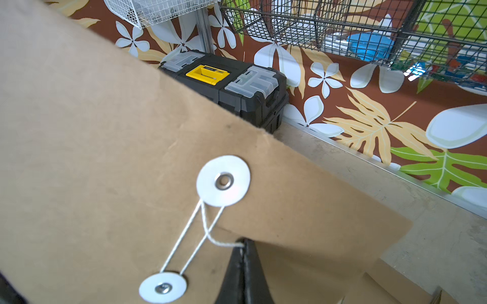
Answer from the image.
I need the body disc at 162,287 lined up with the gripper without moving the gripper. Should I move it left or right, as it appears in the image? Right
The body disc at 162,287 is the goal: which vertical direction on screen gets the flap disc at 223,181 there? Down
